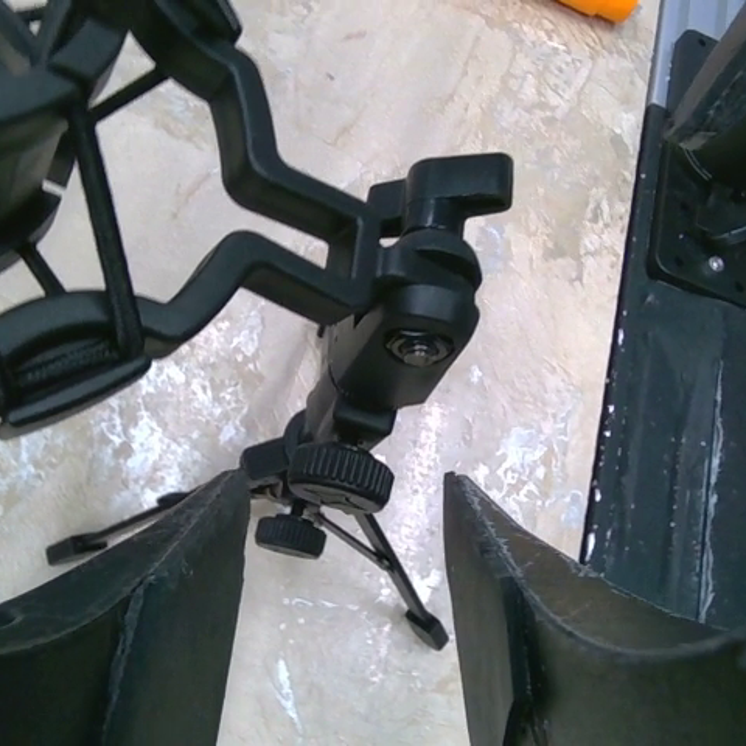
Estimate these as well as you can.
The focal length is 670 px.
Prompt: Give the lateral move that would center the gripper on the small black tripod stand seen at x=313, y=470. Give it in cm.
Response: 0.5 to the left

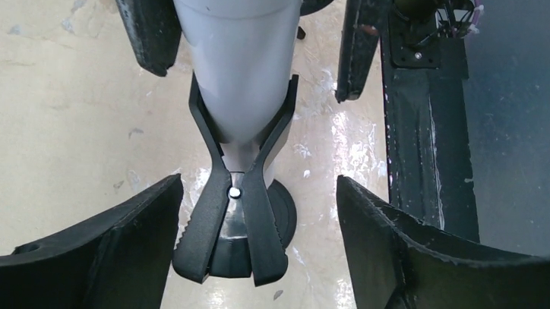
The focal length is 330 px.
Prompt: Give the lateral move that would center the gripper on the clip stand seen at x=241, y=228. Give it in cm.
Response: 0.5 to the left

